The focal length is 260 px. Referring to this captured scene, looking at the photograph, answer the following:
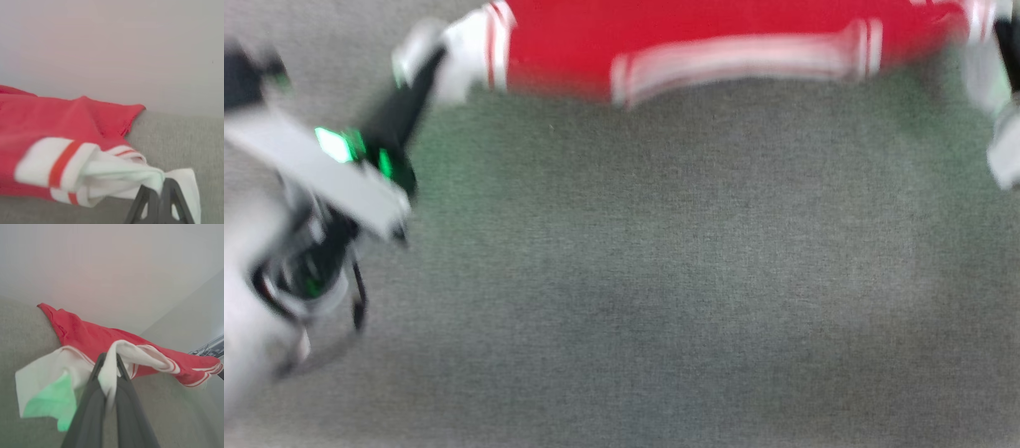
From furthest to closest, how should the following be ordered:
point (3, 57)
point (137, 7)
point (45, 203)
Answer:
point (3, 57)
point (137, 7)
point (45, 203)

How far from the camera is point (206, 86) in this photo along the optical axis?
0.44 m

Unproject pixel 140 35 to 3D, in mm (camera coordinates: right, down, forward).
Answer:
(43, -113, 404)

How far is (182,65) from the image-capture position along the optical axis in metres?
0.42

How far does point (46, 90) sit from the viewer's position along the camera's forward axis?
21.07 inches

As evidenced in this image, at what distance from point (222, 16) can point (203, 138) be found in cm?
19.3

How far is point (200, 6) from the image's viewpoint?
349mm

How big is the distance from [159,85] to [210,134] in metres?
0.22

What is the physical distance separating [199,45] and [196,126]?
17.4 cm

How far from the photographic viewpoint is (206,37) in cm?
37.6

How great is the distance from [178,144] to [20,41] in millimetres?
336

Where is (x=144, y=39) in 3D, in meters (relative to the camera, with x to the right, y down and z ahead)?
(0.050, -0.108, 0.406)

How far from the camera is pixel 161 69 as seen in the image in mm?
437

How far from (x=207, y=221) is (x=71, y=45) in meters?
0.35

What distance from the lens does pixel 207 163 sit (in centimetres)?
22.8

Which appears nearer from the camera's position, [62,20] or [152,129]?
[152,129]

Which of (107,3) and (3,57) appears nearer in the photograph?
(107,3)

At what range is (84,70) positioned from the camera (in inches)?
18.85

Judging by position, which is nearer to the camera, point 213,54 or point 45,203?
point 45,203

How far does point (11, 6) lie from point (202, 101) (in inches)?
13.15

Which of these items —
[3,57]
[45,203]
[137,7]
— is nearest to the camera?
[45,203]

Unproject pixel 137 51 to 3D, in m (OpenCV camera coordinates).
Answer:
(0.040, -0.094, 0.424)

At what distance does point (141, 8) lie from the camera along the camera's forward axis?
376 mm
